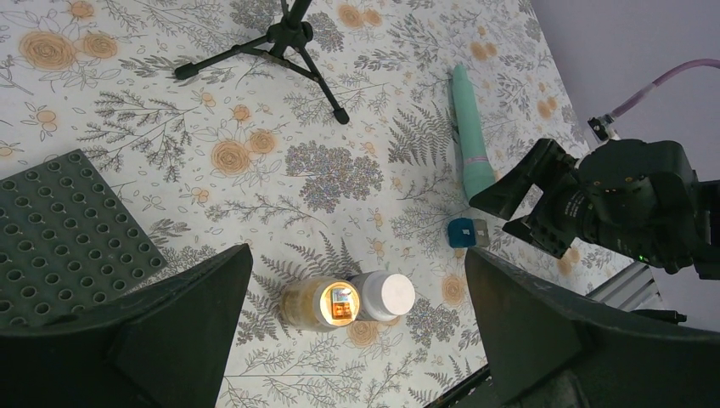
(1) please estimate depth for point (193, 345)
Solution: 0.099 m
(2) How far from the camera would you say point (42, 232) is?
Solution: 0.289 m
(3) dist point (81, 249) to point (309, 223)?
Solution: 0.209 m
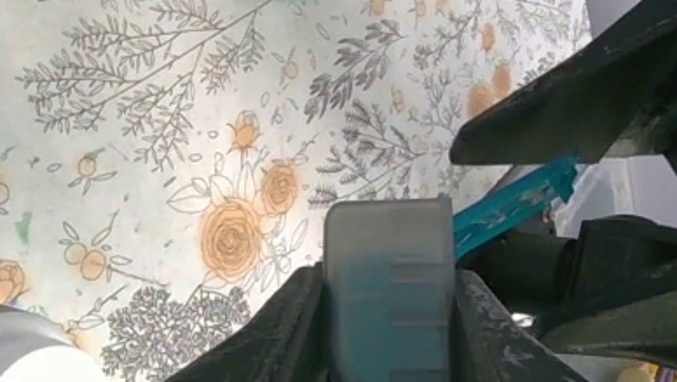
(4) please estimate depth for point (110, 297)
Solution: 0.336 m
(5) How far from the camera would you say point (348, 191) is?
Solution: 0.456 m
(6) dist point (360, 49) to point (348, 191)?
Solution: 0.086 m
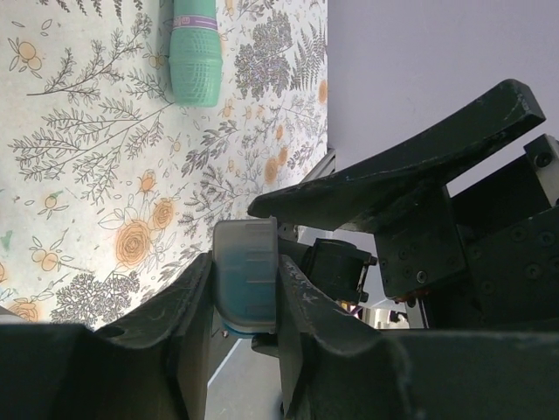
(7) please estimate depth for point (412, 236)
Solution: 0.194 m
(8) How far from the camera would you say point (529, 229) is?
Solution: 0.146 m
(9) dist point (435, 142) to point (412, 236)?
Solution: 0.051 m
